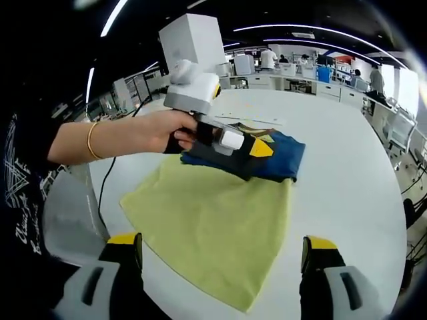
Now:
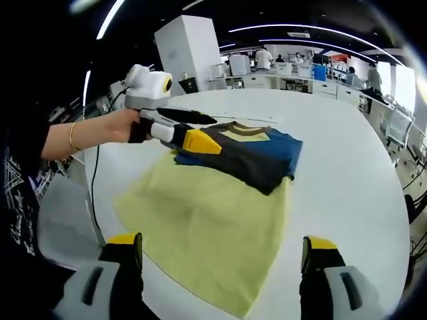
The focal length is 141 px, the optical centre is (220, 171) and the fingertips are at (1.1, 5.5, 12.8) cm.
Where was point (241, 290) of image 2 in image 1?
[245, 286]
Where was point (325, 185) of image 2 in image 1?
[326, 187]
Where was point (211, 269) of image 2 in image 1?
[216, 265]
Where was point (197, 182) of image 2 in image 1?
[202, 181]
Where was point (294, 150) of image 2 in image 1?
[297, 152]
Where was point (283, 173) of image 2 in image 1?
[286, 175]
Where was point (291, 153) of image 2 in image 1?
[294, 155]
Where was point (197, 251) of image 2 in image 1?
[203, 248]
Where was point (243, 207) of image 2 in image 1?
[248, 207]
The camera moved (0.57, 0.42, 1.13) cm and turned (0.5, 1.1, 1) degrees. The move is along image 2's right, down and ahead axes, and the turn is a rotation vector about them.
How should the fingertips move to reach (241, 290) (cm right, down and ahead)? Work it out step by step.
Same point in image 1: (245, 286)
Lens distortion: too large to triangulate
Depth by eye ≈ 12.6 cm
Right of the camera ≈ 2.6 cm
Down from the camera ≈ 14.8 cm
Offset = (right, down, depth) - fingertips = (2.6, 14.8, 12.6) - (1.1, 5.5, 12.8) = (1.5, 9.3, -0.2) cm
Between the fingers? no
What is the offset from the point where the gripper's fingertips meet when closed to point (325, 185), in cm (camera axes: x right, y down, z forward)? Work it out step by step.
Same point in image 1: (326, 187)
Lens distortion: too large to triangulate
Depth by eye ≈ 21.3 cm
Right of the camera ≈ 20.0 cm
Down from the camera ≈ 2.6 cm
Offset = (right, down, depth) - fingertips = (20.0, 2.6, 21.3) - (1.1, 5.5, 12.8) = (18.9, -2.9, 8.5) cm
Between the fingers? no
